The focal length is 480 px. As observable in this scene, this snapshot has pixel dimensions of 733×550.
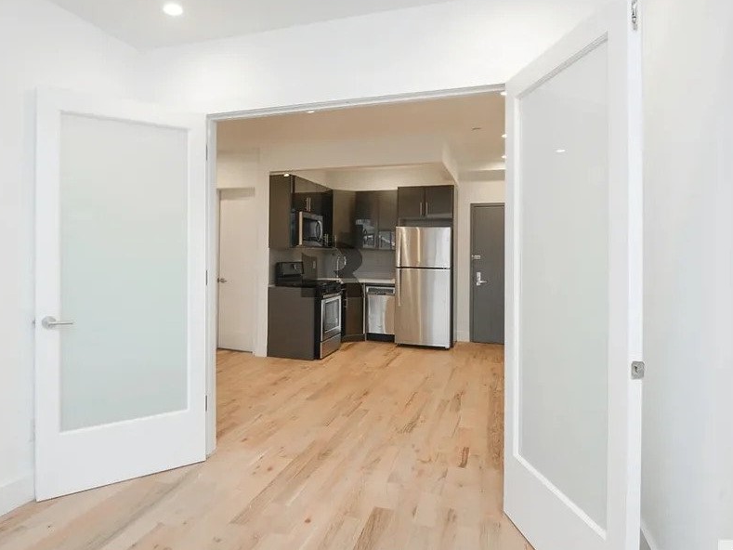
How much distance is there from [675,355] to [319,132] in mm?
4437

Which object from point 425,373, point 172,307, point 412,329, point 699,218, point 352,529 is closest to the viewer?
point 699,218

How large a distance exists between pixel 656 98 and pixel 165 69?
109 inches

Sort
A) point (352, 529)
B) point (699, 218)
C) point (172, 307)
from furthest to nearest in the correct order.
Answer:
1. point (172, 307)
2. point (352, 529)
3. point (699, 218)

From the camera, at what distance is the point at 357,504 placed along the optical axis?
246 centimetres

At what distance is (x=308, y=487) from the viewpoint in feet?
8.58

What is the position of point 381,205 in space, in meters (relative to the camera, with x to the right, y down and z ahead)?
(0.21, -1.07, 7.37)

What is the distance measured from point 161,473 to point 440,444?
1.80 meters

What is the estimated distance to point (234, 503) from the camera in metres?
2.40

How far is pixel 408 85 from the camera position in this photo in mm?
2569

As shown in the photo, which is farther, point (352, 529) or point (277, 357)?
point (277, 357)

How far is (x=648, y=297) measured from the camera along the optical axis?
214cm

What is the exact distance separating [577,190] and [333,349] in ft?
16.0

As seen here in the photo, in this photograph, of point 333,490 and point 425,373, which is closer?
point 333,490

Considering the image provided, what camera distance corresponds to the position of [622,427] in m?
1.58

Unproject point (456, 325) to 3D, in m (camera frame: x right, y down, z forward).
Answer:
(1.37, 0.78, 7.56)

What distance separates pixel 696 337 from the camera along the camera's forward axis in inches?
63.2

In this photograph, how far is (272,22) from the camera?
2.72 metres

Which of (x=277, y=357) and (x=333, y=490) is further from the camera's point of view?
(x=277, y=357)

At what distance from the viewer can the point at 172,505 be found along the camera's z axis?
2.35m

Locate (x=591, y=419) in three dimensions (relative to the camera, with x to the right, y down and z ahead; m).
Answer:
(0.80, 0.52, 1.79)

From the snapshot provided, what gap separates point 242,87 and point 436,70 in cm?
119

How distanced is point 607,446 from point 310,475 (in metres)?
1.67
